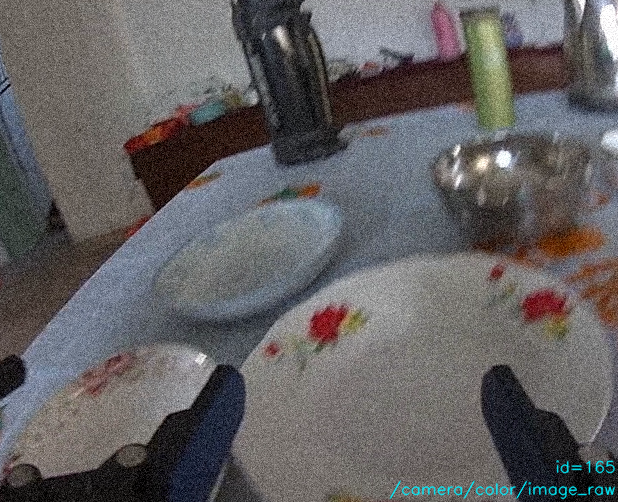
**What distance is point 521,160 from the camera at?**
Looks like 307 mm.

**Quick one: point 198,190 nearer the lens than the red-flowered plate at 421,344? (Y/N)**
N.

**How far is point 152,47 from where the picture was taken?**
2717 mm from the camera.

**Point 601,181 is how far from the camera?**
It's about 322 mm away.

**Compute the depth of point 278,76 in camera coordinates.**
It's roughly 601 mm from the lens.

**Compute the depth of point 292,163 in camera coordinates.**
It's 665 mm away.

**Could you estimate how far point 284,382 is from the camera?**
Maybe 212 mm.

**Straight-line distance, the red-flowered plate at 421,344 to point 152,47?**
Looks like 3210 mm.

